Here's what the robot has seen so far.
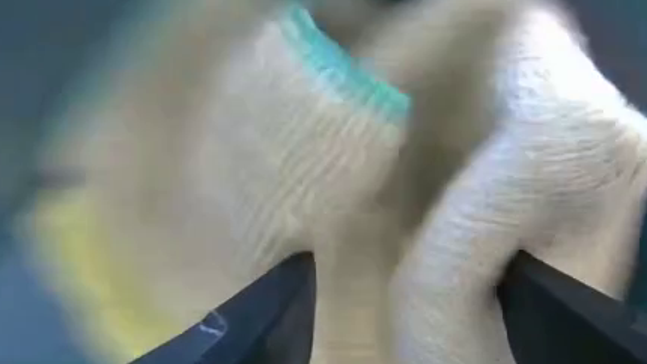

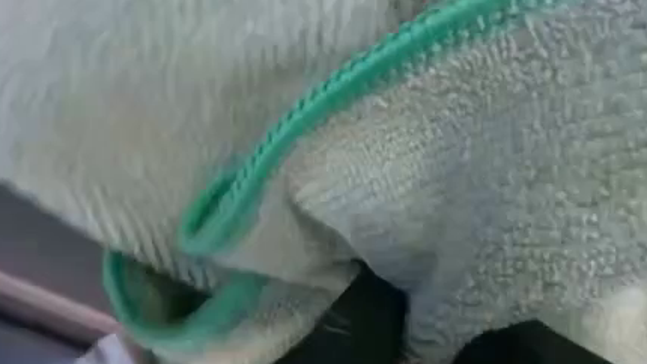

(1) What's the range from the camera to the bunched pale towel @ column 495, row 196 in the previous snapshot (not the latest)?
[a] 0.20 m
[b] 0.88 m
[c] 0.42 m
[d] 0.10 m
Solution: [d] 0.10 m
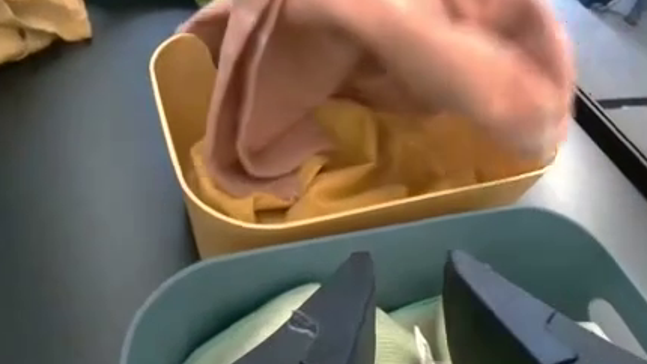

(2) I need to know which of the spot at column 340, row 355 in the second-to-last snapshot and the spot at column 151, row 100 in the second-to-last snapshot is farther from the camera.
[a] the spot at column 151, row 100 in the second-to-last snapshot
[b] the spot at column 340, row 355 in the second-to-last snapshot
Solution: [a] the spot at column 151, row 100 in the second-to-last snapshot
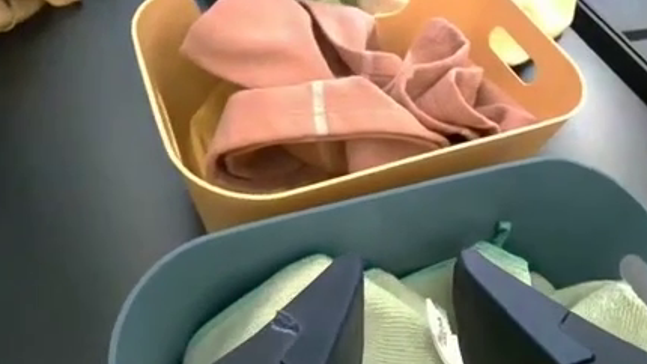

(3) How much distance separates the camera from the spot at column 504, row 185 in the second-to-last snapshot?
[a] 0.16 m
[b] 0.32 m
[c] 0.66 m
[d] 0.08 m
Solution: [b] 0.32 m
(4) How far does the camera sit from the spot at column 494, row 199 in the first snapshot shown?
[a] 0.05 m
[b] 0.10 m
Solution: [b] 0.10 m
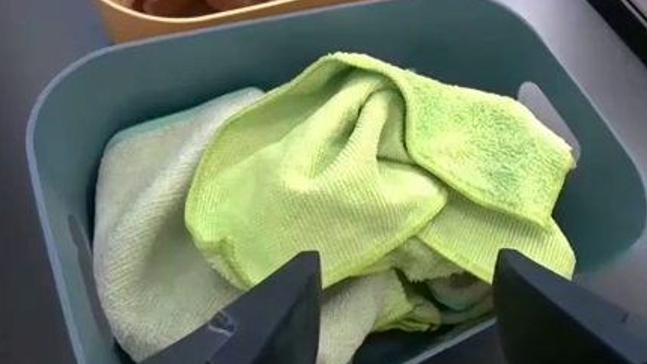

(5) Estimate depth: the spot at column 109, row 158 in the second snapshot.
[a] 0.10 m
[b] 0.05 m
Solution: [a] 0.10 m
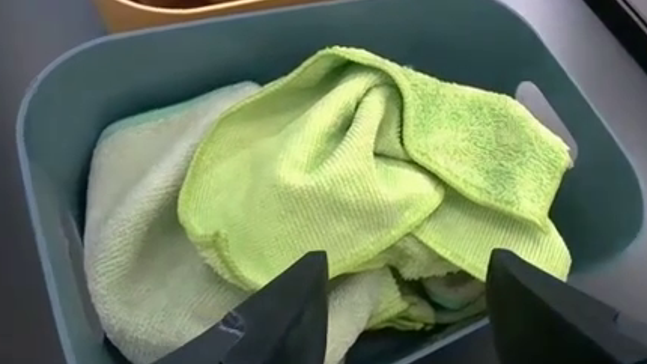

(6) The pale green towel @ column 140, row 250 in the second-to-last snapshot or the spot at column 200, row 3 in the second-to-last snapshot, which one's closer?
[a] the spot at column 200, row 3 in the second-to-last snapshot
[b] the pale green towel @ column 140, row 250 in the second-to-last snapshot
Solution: [b] the pale green towel @ column 140, row 250 in the second-to-last snapshot
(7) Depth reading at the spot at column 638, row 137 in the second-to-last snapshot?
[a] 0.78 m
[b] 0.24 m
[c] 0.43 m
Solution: [c] 0.43 m
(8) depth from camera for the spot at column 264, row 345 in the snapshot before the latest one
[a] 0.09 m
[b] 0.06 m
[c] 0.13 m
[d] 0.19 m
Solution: [b] 0.06 m
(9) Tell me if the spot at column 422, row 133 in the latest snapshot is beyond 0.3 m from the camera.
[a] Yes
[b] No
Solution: [b] No
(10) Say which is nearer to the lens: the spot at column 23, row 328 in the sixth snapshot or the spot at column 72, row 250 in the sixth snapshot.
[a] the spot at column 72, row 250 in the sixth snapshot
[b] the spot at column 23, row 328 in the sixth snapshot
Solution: [a] the spot at column 72, row 250 in the sixth snapshot
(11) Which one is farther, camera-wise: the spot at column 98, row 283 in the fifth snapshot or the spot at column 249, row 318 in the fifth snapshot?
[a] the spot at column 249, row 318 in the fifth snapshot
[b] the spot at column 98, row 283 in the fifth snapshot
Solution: [b] the spot at column 98, row 283 in the fifth snapshot
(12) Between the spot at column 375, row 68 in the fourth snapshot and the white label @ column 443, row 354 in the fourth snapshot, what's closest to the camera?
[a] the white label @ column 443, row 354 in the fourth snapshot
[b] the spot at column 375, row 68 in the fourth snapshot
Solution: [a] the white label @ column 443, row 354 in the fourth snapshot
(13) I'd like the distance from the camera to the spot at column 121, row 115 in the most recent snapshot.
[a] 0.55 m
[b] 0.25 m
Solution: [b] 0.25 m
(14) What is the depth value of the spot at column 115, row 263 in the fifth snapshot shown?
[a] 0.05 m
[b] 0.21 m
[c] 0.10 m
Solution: [b] 0.21 m
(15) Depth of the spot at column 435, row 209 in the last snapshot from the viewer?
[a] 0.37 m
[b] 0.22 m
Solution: [b] 0.22 m
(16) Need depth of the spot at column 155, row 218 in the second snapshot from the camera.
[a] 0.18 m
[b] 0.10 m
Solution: [b] 0.10 m
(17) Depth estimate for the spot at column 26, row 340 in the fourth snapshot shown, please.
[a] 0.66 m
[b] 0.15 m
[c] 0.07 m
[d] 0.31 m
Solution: [d] 0.31 m
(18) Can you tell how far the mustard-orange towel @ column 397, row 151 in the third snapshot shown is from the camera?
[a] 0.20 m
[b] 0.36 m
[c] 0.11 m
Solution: [b] 0.36 m
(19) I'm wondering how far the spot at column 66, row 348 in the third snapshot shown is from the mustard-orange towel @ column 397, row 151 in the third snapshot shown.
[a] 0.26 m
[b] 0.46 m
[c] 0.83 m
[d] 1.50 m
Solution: [a] 0.26 m
